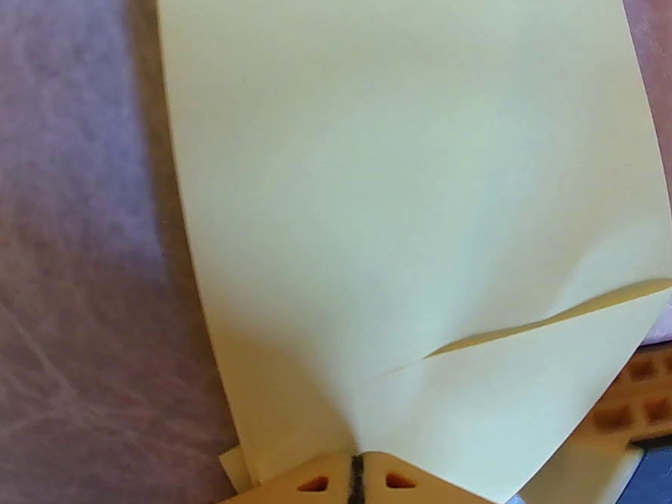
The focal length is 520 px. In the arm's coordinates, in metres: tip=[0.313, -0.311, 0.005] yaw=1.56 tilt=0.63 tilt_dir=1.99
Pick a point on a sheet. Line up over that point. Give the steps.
Sheet: pixel (384, 107)
Where the gripper would land: (312, 446)
Offset right in the picture ≈ 0.008 m
Offset up in the picture ≈ 0.063 m
Picture right, in the arm's axes = (cos(yaw), sin(yaw)) = (cos(1.56), sin(1.56)) = (0.011, 1.000)
Picture up, in the arm's axes = (-sin(yaw), cos(yaw)) = (-1.000, 0.011)
Move = offset right × picture right + offset up × picture up = 0.008 × (0.011, 1.000) + 0.063 × (-1.000, 0.011) = (-0.063, 0.009) m
New position = tip + move = (0.313, -0.311) + (-0.063, 0.009) = (0.250, -0.302) m
Length of the move = √((-0.063)² + 0.009²) = 0.064 m
Already lined up (within 0.02 m)? 0.064 ≥ 0.02, so no
